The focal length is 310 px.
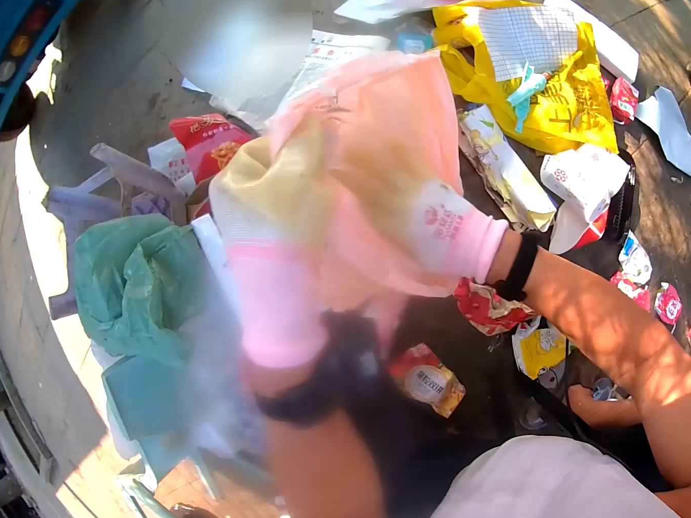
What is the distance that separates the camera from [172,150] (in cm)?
64.5

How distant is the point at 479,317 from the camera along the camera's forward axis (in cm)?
54.9

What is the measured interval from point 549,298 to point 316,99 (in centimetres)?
27.3

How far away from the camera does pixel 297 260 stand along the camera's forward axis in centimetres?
17.5

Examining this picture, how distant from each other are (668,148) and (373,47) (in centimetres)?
75.8

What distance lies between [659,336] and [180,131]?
0.755 metres

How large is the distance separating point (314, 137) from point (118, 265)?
0.413 m

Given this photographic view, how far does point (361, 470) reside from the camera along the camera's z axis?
22.1cm

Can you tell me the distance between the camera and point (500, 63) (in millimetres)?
436

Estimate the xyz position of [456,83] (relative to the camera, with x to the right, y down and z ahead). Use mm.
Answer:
(197, -334, 497)

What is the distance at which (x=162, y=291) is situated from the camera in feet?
1.461

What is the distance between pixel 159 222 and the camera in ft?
1.555

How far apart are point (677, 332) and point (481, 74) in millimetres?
841

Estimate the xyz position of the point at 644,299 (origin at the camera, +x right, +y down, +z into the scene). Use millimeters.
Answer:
(686, 84, 471)

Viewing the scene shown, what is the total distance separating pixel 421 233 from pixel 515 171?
1.107 ft

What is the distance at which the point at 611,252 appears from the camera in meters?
0.508

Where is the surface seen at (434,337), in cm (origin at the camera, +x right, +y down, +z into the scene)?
(17.9, 15.9, 60.6)

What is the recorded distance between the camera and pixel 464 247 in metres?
0.287
